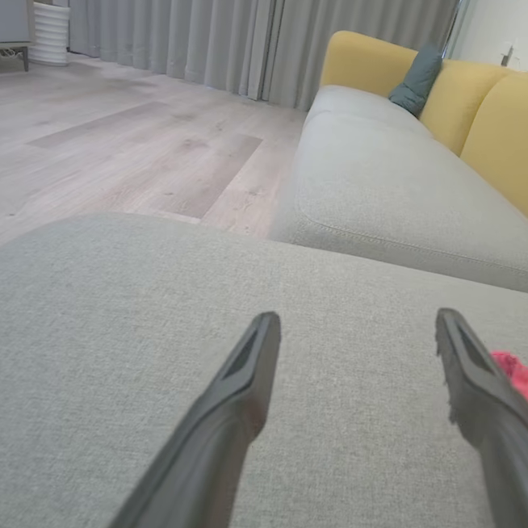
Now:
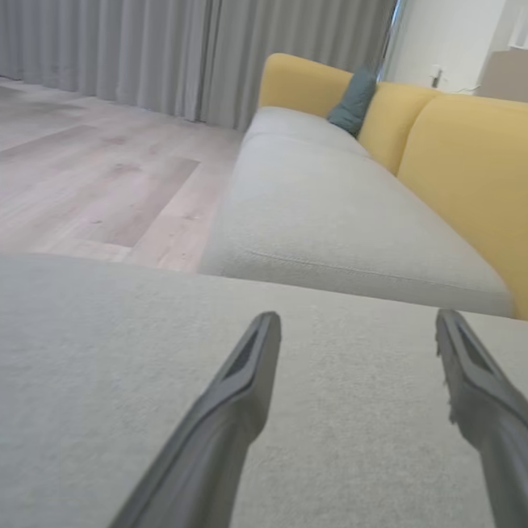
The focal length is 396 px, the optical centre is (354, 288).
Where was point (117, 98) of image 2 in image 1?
[185, 76]
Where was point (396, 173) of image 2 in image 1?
[459, 153]
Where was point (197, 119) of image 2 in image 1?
[259, 98]
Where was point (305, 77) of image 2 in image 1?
[369, 55]
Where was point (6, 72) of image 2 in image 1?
[85, 49]
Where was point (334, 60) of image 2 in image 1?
[399, 37]
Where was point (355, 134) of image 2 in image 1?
[417, 114]
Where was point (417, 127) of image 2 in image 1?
[486, 106]
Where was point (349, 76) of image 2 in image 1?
[413, 54]
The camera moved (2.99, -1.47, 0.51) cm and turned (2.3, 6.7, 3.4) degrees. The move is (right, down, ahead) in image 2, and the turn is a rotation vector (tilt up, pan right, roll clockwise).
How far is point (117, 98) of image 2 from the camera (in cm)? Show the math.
Same point in image 1: (185, 76)
Lens distortion: too large to triangulate
Estimated depth ≈ 318.5 cm
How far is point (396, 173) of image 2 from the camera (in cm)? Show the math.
Same point in image 1: (459, 153)
Lens distortion: small
Corrected for the turn = (459, 153) rotated by (-2.3, -6.7, -3.4) degrees = (402, 169)
Parallax in x = 402 − 396 = 6 px, too small to triangulate
Estimated depth ≈ 169.4 cm
